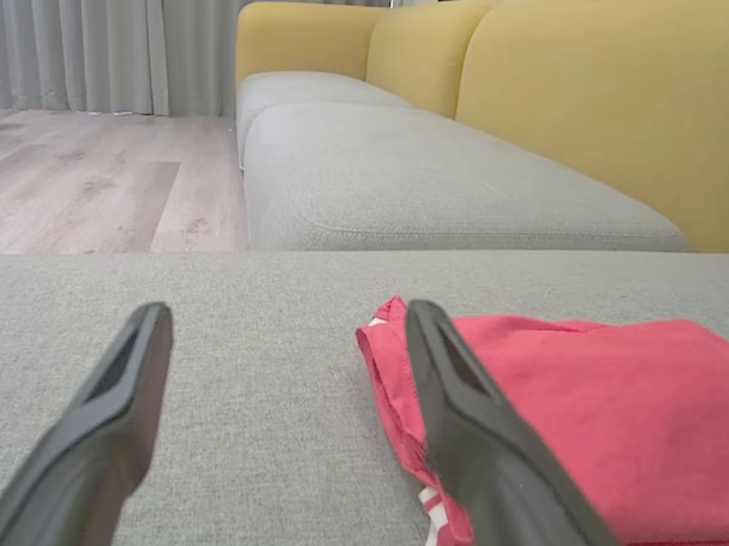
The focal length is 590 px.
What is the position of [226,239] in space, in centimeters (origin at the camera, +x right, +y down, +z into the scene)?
(-38.4, -9.5, 159.5)

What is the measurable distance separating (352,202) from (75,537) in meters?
0.720

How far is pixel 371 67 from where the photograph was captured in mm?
2767

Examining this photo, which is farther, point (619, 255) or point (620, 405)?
point (619, 255)

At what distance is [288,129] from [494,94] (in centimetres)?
58.3

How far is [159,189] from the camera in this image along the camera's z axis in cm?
198.9

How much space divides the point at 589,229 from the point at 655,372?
1.798ft

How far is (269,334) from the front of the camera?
352mm

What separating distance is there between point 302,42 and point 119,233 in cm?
164.9

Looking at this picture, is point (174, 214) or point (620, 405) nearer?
point (620, 405)

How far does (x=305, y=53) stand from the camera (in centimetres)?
281.3

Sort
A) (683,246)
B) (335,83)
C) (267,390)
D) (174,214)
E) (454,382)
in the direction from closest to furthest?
(454,382)
(267,390)
(683,246)
(174,214)
(335,83)

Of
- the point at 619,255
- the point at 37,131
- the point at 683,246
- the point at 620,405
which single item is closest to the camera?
the point at 620,405

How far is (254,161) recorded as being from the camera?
129.5 centimetres

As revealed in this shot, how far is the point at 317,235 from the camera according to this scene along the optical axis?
2.374ft

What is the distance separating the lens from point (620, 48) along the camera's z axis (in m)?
1.071

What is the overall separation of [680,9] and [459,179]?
17.99 inches

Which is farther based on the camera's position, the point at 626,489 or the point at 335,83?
the point at 335,83

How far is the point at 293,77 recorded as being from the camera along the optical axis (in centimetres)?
243.4

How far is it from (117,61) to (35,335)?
359.5 centimetres

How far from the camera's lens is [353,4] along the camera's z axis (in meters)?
3.591

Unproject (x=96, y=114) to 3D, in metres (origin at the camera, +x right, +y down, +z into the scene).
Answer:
(-1.613, -0.965, 3.356)

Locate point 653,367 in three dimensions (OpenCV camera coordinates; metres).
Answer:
(0.129, 0.043, 0.282)
